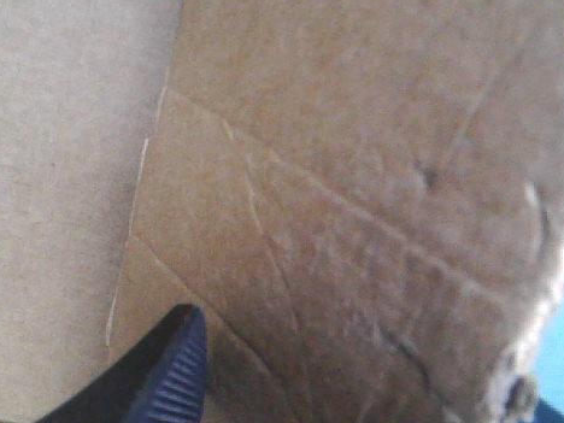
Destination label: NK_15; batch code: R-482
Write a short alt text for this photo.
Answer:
Close-up of creased brown cardboard
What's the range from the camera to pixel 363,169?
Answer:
9.8 cm
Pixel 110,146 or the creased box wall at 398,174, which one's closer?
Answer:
the creased box wall at 398,174
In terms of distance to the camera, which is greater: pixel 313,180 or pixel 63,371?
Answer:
pixel 63,371
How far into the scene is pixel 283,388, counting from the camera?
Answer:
11.1 cm
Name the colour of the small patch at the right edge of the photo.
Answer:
Bright blue
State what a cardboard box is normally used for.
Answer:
It is normally used for packing, storing or shipping things.
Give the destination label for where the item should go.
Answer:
NK_15
